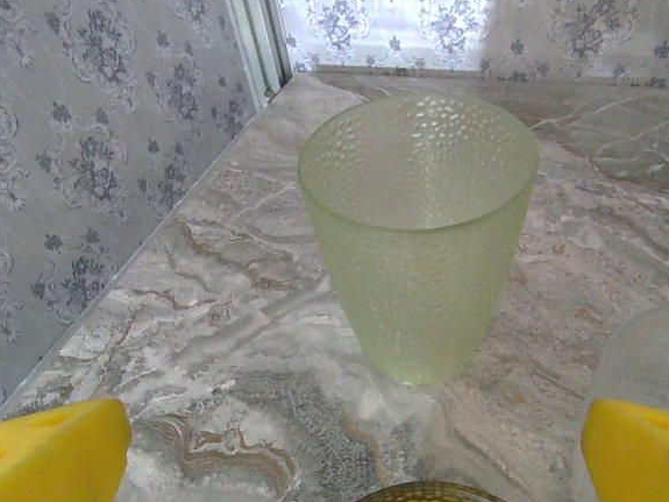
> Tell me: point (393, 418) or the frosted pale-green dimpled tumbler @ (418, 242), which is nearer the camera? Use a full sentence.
Looking at point (393, 418) and the frosted pale-green dimpled tumbler @ (418, 242), the camera sits closer to the frosted pale-green dimpled tumbler @ (418, 242).
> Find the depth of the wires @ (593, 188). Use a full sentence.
This photo doesn't show any wires.
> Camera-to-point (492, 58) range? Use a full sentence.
The distance from the camera to point (492, 58) is 42.6 centimetres.
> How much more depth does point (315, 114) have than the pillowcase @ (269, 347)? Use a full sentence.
I can't find the pillowcase in this picture.
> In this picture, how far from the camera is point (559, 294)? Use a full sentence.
Looking through the camera, point (559, 294) is about 23.9 centimetres away.
